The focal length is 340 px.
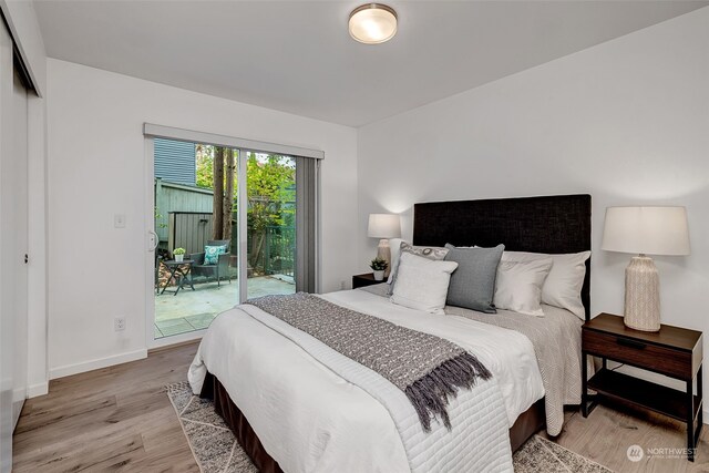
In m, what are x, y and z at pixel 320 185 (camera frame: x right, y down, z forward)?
(-0.42, -0.63, 4.23)

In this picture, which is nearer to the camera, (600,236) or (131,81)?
(600,236)

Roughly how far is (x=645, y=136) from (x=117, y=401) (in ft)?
12.9

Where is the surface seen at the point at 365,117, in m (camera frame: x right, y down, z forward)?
(0.13, -1.42, 4.10)

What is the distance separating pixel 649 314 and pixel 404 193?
2414 millimetres

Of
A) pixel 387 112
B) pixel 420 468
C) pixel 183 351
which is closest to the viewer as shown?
pixel 420 468

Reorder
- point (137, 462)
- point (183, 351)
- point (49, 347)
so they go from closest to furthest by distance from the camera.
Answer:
point (137, 462), point (49, 347), point (183, 351)

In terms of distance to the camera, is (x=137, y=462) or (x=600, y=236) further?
(x=600, y=236)

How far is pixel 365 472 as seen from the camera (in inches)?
42.0

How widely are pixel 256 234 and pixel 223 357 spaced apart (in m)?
2.09

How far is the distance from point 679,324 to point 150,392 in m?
3.53

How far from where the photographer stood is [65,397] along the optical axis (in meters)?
2.38

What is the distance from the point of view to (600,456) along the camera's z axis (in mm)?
1757

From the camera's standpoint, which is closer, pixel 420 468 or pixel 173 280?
pixel 420 468

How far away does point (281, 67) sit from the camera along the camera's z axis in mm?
2742

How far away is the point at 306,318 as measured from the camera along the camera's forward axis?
2021mm

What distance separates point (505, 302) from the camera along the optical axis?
7.39 ft

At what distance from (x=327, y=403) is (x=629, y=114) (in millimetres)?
2630

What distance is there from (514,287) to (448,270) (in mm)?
436

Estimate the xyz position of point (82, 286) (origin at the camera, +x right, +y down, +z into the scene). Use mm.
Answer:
(-2205, 404, 2766)

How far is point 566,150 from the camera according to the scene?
2588mm

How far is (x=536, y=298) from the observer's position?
7.19 feet

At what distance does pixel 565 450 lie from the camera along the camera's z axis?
5.89 ft
